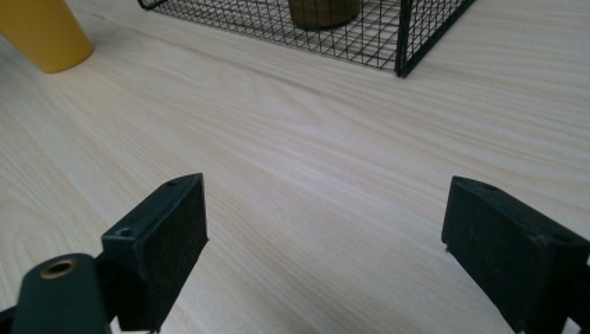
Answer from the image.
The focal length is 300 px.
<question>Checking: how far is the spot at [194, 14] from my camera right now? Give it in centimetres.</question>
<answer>36.4</answer>
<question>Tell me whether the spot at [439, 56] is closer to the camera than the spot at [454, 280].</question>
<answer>No</answer>
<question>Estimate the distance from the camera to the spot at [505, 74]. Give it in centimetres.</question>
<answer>20.2</answer>
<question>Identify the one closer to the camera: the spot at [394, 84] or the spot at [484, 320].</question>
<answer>spot at [484, 320]</answer>
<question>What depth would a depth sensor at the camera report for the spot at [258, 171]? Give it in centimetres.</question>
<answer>18.4</answer>
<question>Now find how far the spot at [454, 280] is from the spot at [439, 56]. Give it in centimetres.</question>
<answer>17.1</answer>
